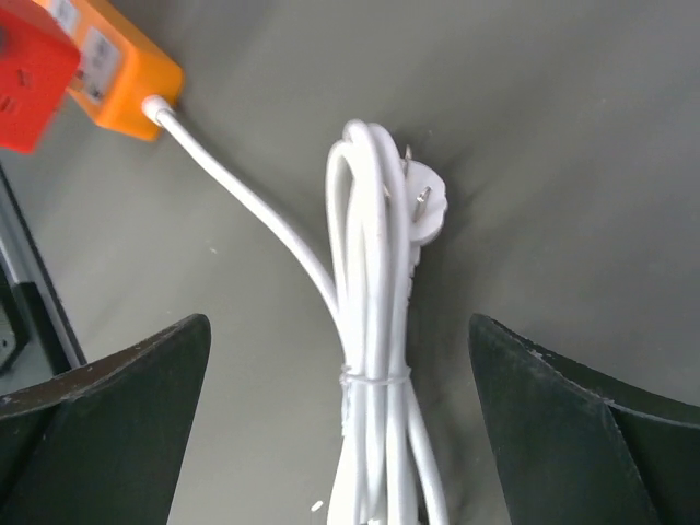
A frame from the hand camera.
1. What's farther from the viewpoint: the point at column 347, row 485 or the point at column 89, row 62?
the point at column 89, row 62
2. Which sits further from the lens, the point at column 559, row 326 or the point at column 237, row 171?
the point at column 237, row 171
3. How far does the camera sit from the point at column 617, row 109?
0.146 metres
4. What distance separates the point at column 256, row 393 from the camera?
0.224 metres
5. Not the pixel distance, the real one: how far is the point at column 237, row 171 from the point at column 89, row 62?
0.109 metres
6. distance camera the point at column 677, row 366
0.139 metres
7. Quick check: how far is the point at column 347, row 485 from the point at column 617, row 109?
0.165 metres
